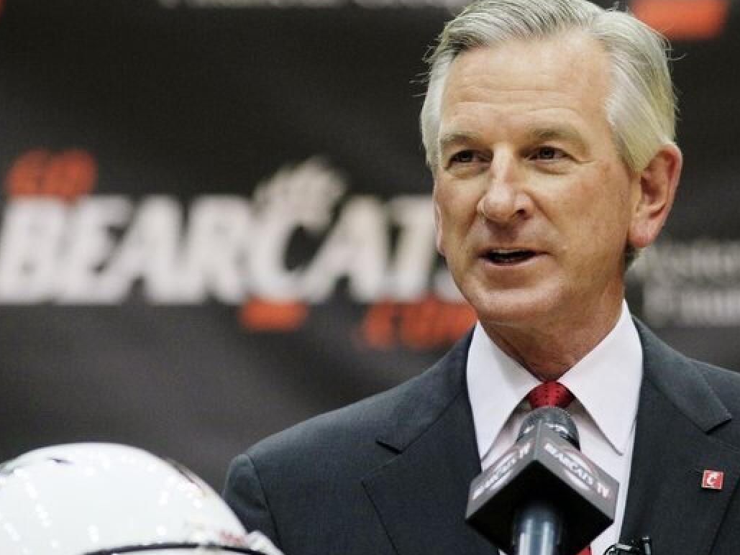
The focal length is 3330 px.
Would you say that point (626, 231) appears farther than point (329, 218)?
No

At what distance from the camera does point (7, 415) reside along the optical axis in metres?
8.17

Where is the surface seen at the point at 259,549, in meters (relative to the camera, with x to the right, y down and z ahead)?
(-0.15, 0.36, 4.40)

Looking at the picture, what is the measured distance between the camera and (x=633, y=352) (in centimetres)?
547

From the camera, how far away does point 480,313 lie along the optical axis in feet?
17.2

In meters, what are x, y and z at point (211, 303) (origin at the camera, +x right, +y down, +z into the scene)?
(-0.39, 0.06, 8.20)

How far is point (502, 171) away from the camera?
17.0 feet

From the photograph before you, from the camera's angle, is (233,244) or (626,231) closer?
(626,231)

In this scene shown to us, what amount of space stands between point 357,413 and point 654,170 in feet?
2.14

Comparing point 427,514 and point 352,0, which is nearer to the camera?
point 427,514

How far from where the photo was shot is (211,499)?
4.53 metres

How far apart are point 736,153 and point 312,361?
116 centimetres

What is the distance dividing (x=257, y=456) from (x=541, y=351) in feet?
1.64

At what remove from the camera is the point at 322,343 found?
818cm

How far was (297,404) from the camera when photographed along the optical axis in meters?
8.20

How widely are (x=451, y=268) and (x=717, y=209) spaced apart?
290cm

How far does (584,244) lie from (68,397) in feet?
10.1

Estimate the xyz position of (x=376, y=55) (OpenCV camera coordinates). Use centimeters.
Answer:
(2, -56, 840)

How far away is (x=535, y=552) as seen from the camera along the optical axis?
12.3ft

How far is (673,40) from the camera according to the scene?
823 cm

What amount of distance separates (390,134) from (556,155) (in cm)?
308
